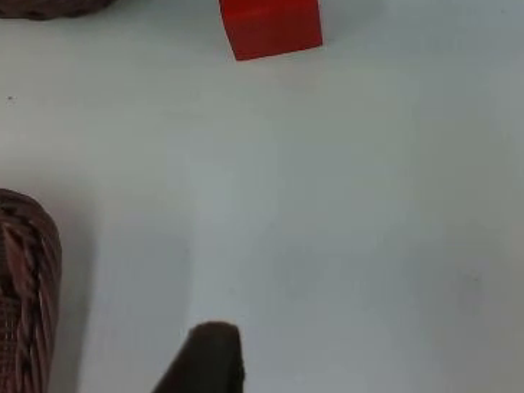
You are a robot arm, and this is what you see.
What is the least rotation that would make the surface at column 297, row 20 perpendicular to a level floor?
0 deg
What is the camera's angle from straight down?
19 deg
